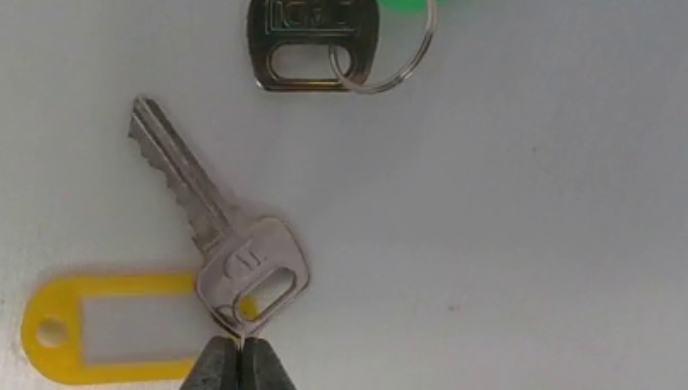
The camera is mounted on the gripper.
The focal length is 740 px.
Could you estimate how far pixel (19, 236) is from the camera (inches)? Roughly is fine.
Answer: 5 inches
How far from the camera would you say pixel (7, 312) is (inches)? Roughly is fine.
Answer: 5 inches
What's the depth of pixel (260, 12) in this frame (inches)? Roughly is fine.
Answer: 5 inches
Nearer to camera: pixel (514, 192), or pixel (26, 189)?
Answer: pixel (26, 189)
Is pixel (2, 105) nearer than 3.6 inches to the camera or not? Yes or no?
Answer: no
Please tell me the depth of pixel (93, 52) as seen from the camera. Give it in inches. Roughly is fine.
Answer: 5 inches
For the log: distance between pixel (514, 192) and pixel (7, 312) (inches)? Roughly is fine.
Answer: 4 inches
